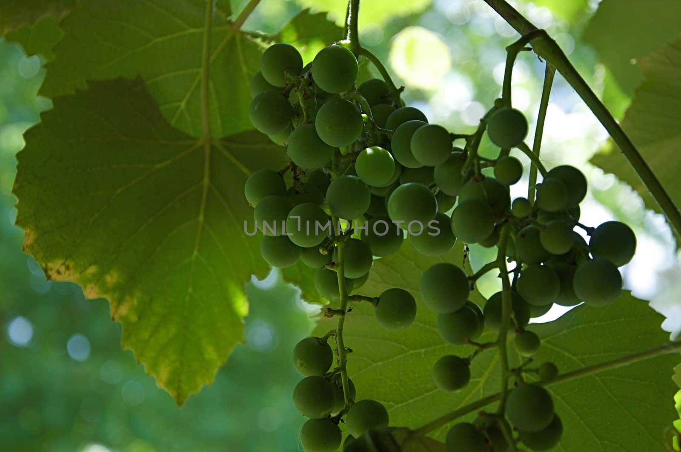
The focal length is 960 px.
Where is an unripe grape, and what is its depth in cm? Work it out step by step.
Location: (444, 288)
Edge pixels: (437, 263), (451, 312)
Apparent span = sqrt((451 - 437)**2 + (312 - 263)**2) = 51 px
True span ~ 1.3 cm
Depth = focal length * true span / apparent span = 960 * 1.3 / 51 = 24.5 cm
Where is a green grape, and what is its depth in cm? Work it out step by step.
Location: (487, 194)
Edge pixels: (463, 185), (510, 203)
Apparent span = sqrt((510 - 463)**2 + (203 - 185)**2) = 50 px
True span ~ 1.3 cm
Depth = focal length * true span / apparent span = 960 * 1.3 / 50 = 25.0 cm
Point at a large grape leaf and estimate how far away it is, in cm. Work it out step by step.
Location: (563, 344)
Edge pixels: (315, 330), (675, 390)
Apparent span = sqrt((675 - 315)**2 + (390 - 330)**2) = 365 px
True span ~ 12.0 cm
Depth = focal length * true span / apparent span = 960 * 12.0 / 365 = 31.6 cm
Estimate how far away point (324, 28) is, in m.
0.394
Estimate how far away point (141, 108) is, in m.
0.362
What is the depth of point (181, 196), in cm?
37.3
